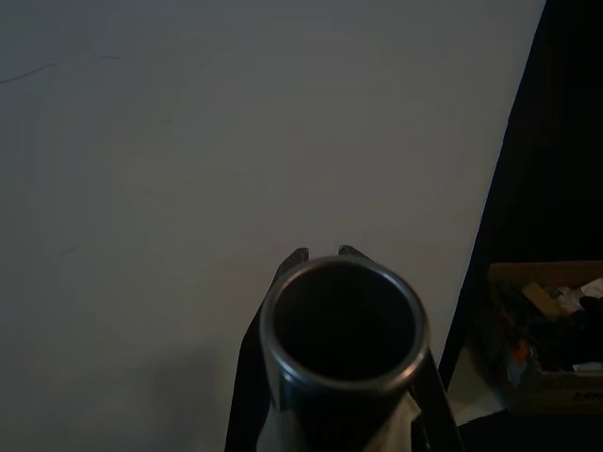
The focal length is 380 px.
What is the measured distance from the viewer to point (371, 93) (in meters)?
0.290

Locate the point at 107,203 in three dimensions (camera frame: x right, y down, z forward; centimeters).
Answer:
(-14.8, -1.8, 28.7)

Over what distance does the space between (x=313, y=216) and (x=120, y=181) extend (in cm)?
16.3

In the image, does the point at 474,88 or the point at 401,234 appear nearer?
the point at 474,88

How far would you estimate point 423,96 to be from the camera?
0.994 ft

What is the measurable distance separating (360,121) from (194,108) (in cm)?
12.8

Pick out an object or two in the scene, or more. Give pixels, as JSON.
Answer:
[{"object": "grey metal tube", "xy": [345, 324]}]

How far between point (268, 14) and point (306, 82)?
5.2 cm

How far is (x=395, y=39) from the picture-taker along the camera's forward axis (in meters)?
0.268

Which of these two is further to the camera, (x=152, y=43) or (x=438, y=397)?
(x=152, y=43)

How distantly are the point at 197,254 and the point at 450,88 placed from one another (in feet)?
0.846

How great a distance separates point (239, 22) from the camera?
0.237m

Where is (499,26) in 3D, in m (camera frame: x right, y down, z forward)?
(0.150, -0.152, 0.280)

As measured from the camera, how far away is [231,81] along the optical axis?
0.846 feet

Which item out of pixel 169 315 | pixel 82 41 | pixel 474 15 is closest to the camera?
pixel 82 41

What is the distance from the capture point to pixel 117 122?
0.254m

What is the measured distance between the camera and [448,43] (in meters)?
0.281

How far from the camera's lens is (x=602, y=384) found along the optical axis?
730 mm
